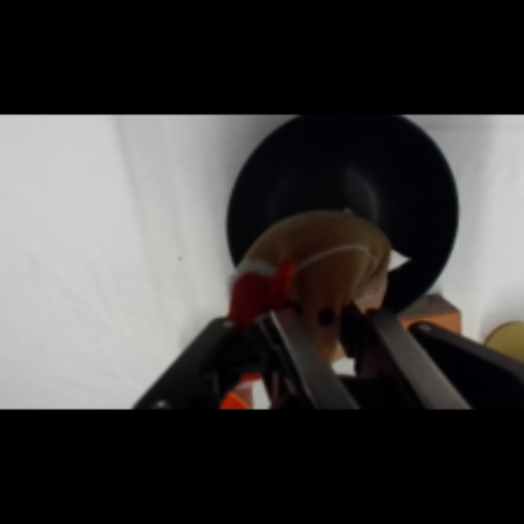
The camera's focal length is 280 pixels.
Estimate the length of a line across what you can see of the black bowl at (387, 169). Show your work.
Real size: about 16.7 cm
Edges: (243, 167), (456, 232)
Size in pixels = sqrt((456 - 243)^2 + (232 - 167)^2) = 223 px
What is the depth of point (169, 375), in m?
0.08
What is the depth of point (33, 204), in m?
0.28
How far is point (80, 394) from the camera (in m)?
0.35
